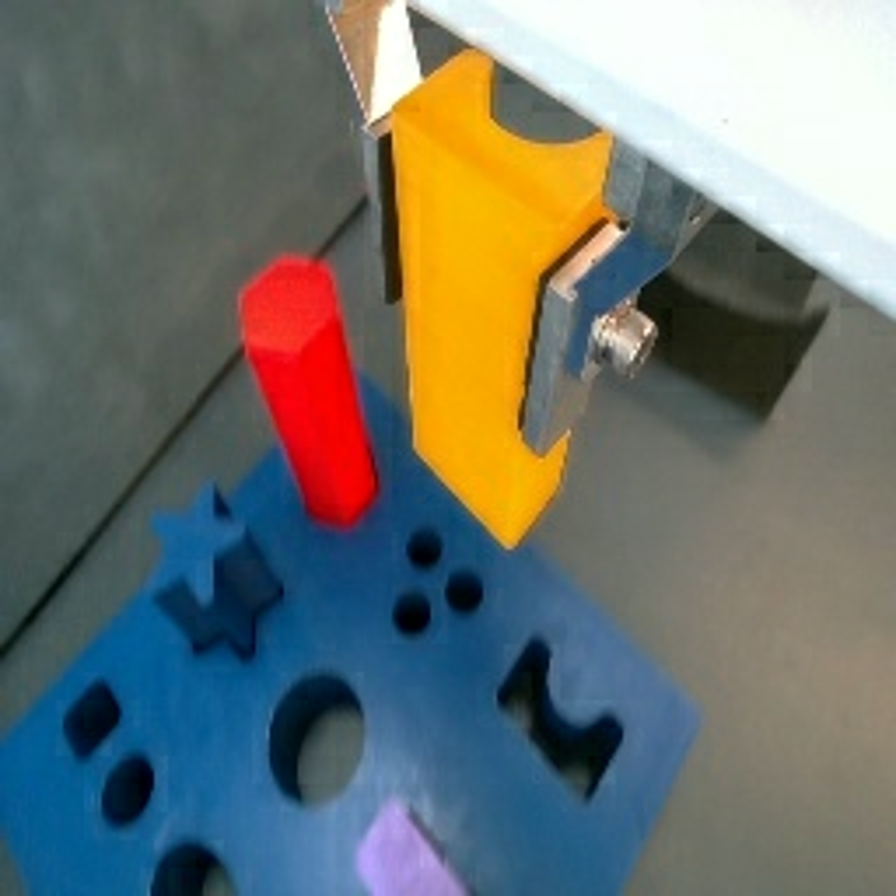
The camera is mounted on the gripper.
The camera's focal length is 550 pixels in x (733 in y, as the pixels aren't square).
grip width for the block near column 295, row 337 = 3.5cm
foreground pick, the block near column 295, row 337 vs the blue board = The block
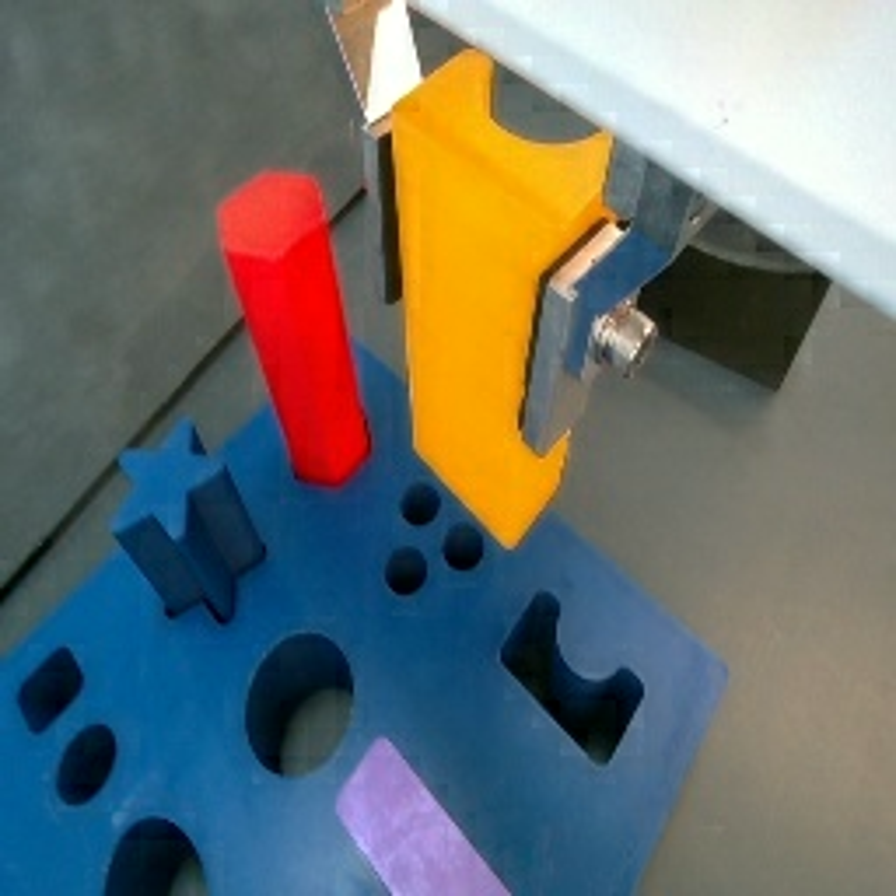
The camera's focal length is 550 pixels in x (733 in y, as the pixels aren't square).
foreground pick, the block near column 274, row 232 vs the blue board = The block
